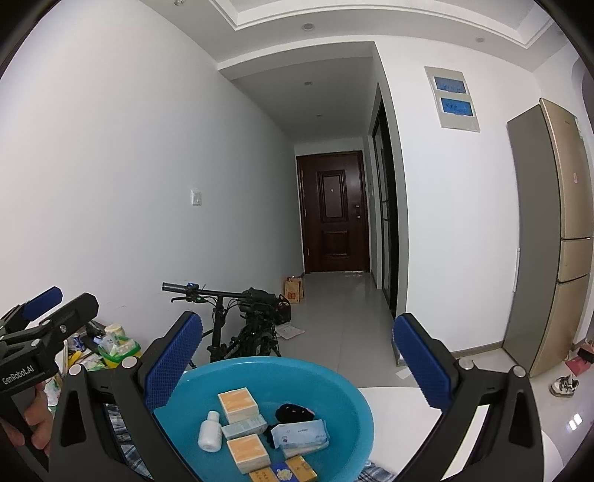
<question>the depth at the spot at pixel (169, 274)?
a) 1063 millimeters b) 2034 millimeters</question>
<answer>a</answer>
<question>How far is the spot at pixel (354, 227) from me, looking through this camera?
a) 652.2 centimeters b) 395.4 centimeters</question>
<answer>b</answer>
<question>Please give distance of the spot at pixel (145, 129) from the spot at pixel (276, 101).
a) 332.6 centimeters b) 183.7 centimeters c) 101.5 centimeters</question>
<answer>b</answer>
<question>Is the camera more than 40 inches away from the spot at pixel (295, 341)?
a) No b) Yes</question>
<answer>b</answer>
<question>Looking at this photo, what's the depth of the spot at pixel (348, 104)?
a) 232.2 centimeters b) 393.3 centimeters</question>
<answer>a</answer>
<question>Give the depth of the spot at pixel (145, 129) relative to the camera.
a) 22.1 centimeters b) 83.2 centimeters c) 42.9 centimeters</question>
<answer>b</answer>
